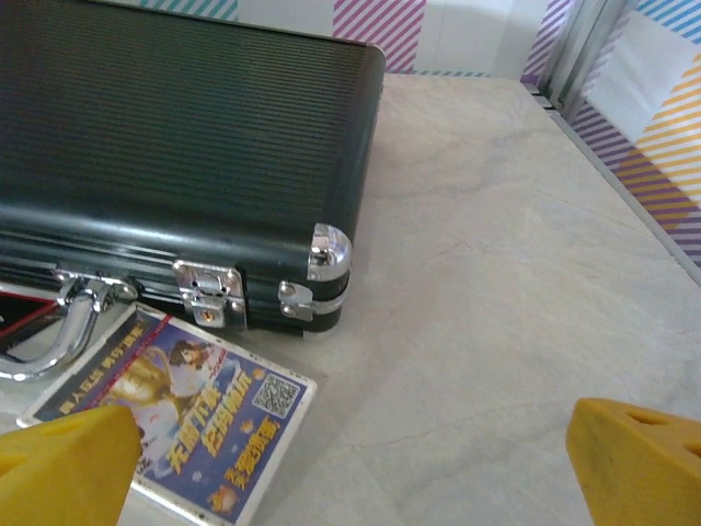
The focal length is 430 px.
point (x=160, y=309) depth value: 189mm
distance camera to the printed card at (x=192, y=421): 155mm
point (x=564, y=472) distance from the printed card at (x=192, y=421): 149mm
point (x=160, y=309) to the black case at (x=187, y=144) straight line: 74mm
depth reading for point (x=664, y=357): 220mm
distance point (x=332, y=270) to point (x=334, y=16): 341mm
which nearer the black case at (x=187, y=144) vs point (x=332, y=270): Point (x=332, y=270)
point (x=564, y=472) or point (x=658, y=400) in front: Point (x=564, y=472)
